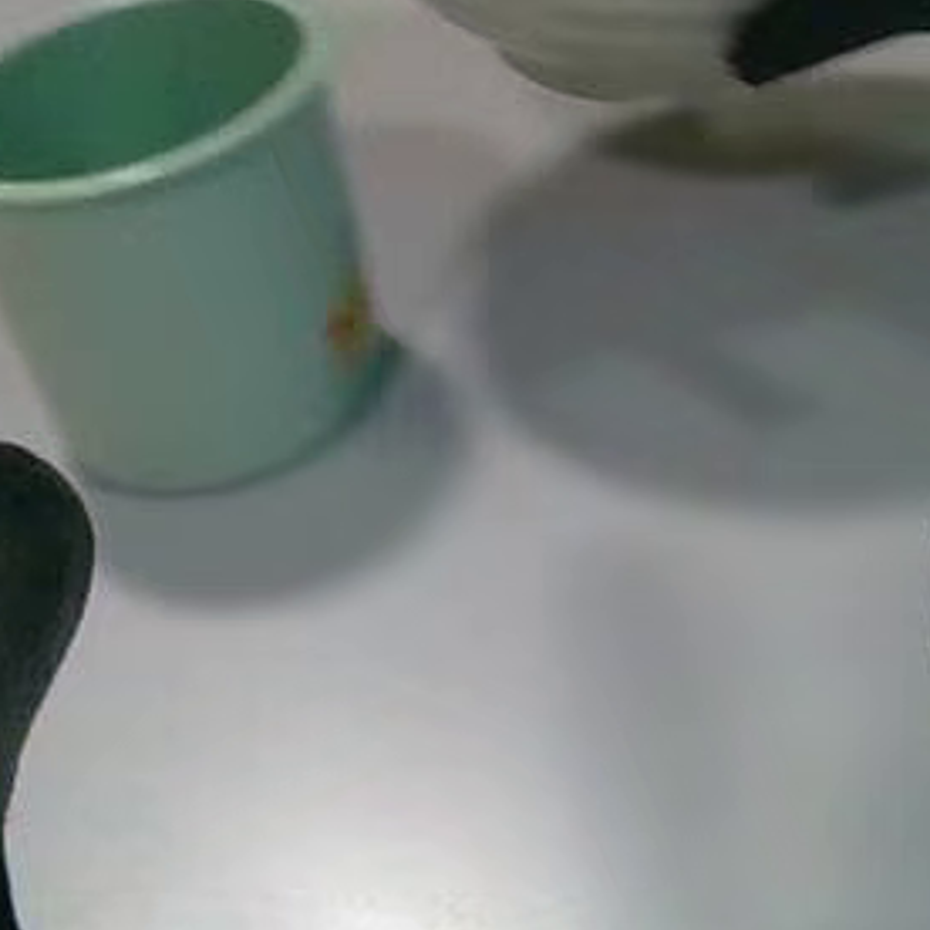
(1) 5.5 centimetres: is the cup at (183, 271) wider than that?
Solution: yep
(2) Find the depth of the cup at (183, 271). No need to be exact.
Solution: 25 centimetres
